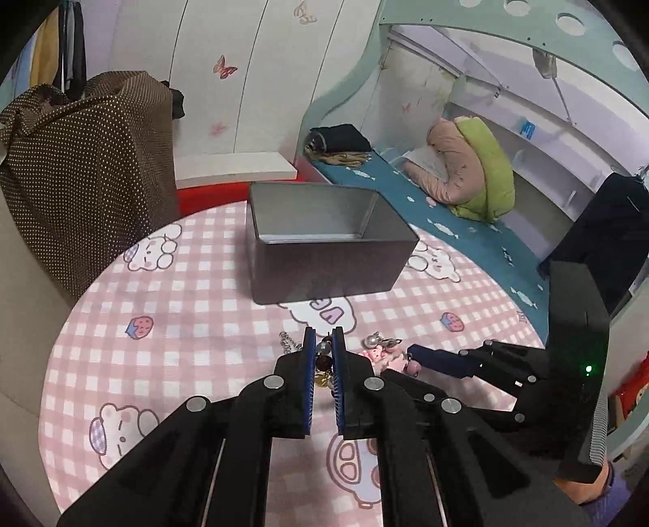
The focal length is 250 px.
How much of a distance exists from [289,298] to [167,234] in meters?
0.16

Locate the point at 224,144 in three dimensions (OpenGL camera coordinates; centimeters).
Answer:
(-56.6, 71.2, -119.4)

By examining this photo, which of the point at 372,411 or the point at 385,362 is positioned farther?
the point at 385,362

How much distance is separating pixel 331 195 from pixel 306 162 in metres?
1.21

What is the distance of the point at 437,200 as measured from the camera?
1.29m

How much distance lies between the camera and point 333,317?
220 mm

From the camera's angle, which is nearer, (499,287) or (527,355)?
(527,355)

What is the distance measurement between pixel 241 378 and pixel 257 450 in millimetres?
125

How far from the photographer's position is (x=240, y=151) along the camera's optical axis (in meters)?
1.28

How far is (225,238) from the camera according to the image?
0.855ft

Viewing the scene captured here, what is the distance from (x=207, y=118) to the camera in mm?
1036

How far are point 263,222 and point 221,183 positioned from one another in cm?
96.7

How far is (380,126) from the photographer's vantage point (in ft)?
5.00

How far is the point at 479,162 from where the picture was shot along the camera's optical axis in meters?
1.11

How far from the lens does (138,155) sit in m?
0.45

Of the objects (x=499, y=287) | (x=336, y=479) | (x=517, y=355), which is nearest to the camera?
(x=336, y=479)

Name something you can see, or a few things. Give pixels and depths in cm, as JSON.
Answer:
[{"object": "tin box", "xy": [325, 260], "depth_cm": 19.5}, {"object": "checked cloth", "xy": [195, 316], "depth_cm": 18.5}]

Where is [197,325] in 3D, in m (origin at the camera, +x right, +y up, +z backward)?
(-0.103, -0.043, -0.180)
